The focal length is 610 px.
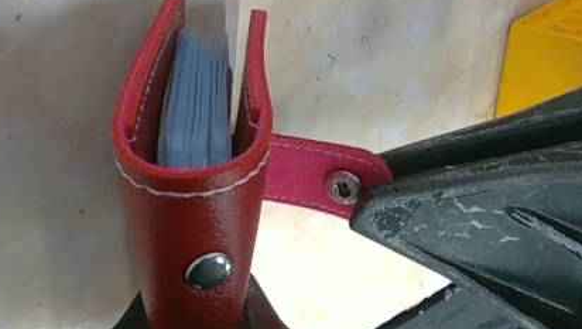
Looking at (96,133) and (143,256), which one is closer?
(143,256)

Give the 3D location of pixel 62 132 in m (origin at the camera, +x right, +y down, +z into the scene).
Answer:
(-0.050, -0.007, 0.129)

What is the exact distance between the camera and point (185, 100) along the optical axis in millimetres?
102

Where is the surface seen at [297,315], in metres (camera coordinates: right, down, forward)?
(0.002, 0.056, 0.227)

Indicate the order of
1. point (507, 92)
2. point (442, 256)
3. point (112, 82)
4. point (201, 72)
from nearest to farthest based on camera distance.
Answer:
point (201, 72) < point (112, 82) < point (442, 256) < point (507, 92)

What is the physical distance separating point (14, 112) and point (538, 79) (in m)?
0.197

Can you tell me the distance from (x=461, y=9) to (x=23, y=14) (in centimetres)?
15.4

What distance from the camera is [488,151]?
0.157m

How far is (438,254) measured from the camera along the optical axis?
0.526ft

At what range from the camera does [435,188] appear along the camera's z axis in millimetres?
149

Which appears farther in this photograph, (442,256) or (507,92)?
(507,92)

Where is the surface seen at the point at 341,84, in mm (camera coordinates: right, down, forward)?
(14, -24, 191)

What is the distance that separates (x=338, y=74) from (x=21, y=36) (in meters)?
0.099

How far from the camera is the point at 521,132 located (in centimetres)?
15.6

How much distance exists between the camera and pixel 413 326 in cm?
29.9

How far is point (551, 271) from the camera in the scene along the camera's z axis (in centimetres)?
16.2

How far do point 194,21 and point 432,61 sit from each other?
0.105 metres

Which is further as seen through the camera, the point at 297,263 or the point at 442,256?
the point at 297,263

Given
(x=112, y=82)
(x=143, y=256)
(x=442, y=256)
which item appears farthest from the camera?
(x=442, y=256)

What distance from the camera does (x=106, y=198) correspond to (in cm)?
14.4

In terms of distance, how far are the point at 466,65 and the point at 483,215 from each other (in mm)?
100

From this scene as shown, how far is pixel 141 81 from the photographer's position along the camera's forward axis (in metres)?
0.098
